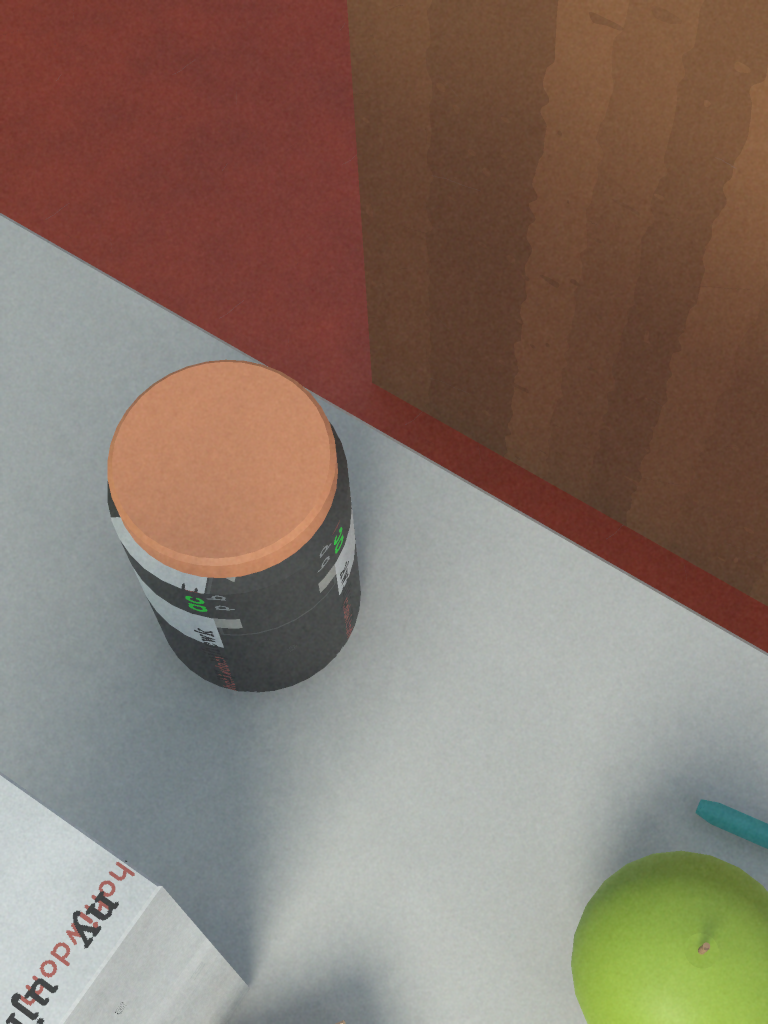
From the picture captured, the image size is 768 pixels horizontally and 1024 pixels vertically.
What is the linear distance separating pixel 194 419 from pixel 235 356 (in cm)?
17.5

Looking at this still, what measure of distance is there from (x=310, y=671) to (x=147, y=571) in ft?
0.383

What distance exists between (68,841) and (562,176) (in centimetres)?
78.9

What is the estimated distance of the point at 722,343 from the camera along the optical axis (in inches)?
44.82

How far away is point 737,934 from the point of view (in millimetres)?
522

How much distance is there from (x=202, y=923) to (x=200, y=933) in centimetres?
14.5

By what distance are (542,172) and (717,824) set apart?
0.613 meters

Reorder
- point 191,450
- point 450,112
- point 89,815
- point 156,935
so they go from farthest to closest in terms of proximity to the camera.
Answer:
point 450,112, point 89,815, point 191,450, point 156,935

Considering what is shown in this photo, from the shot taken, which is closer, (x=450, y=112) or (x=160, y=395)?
(x=160, y=395)

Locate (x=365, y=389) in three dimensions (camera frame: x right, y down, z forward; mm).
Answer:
(-19, -126, 1562)

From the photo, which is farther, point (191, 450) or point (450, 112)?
point (450, 112)

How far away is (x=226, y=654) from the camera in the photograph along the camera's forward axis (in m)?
0.589

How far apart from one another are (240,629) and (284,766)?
8.9 centimetres

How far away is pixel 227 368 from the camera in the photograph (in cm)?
54.3

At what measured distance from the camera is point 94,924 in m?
0.388

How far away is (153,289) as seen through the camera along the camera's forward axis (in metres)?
1.617

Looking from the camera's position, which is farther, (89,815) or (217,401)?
(89,815)

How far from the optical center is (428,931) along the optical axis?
1.958 ft

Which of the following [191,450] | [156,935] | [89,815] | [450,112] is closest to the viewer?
[156,935]

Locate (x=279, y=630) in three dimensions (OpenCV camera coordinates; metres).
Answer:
(-0.039, 0.044, 0.571)

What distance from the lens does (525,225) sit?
1.163 meters

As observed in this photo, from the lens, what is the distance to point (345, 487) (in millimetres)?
544

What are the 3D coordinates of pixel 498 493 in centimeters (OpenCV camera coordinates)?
(11.3, -1.8, 151.0)
